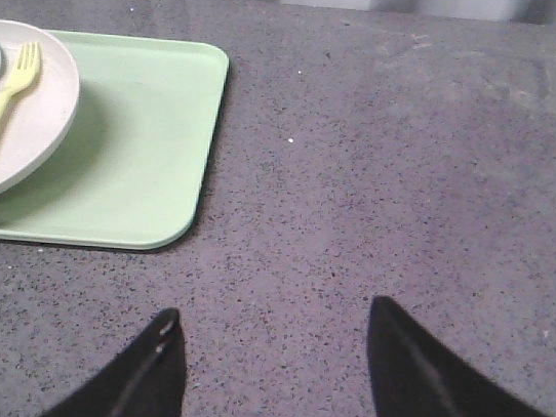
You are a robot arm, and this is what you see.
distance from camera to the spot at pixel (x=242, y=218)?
Depth: 36.8 centimeters.

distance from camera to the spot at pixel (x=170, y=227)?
Depth: 35.3 centimeters.

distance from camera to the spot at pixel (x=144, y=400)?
Depth: 8.0 centimeters.

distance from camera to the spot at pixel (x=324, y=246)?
Depth: 35.6 centimeters.

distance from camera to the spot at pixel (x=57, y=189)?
Depth: 37.6 centimeters.

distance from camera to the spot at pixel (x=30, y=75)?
Depth: 45.4 centimeters.

